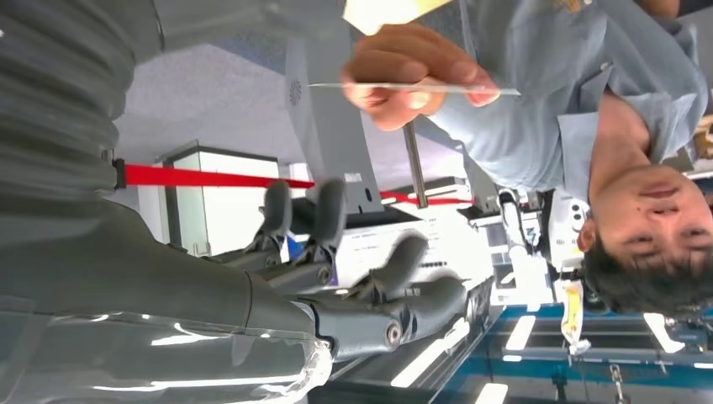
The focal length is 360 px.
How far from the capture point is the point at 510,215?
1511mm
